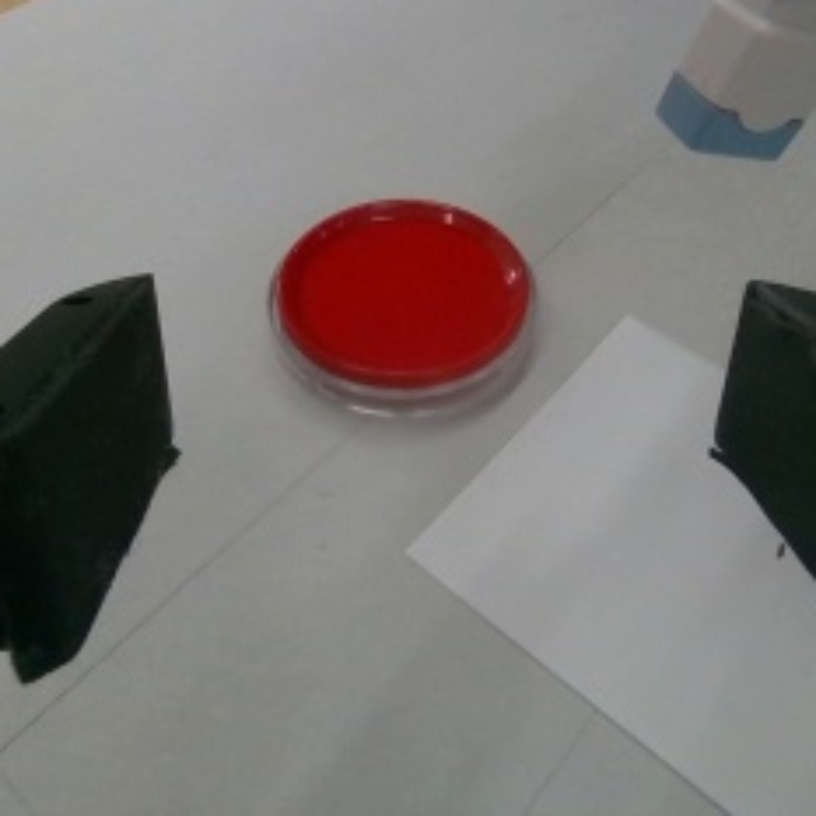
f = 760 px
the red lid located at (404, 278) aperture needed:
7.6 cm
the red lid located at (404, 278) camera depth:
23.5 cm
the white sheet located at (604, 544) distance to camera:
19.2 cm
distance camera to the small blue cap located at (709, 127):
13.7 cm
